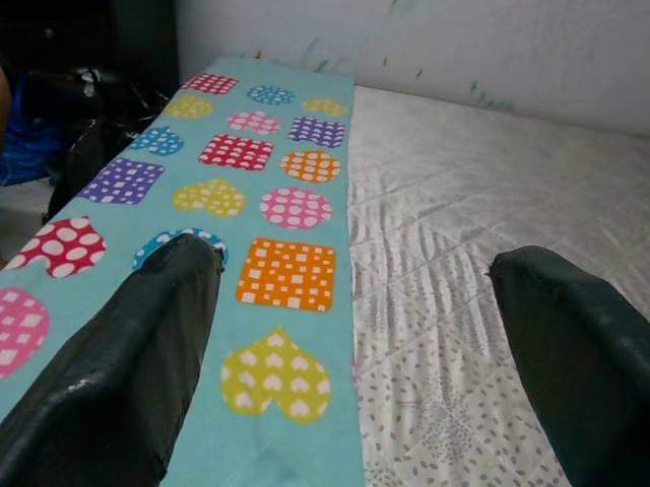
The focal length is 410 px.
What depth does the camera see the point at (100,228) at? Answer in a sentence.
I'd say 24.3 inches.
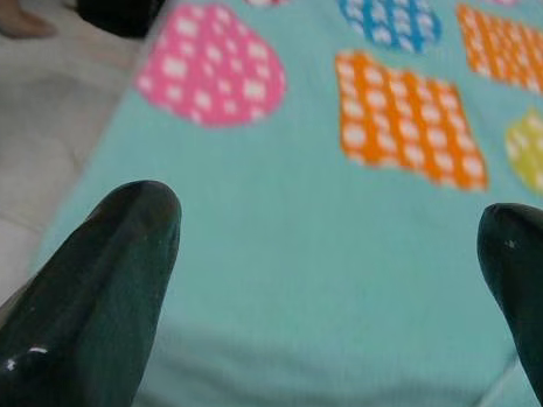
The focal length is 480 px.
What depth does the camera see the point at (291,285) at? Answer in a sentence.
I'd say 11.2 inches.
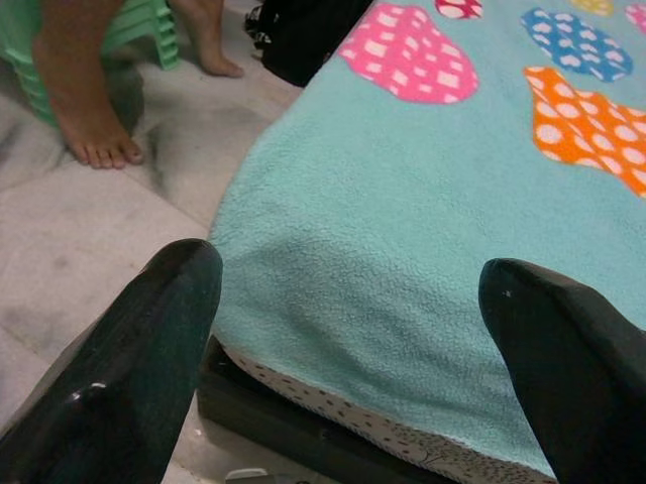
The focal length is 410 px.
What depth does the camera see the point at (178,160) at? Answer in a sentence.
I'd say 30.5 inches.
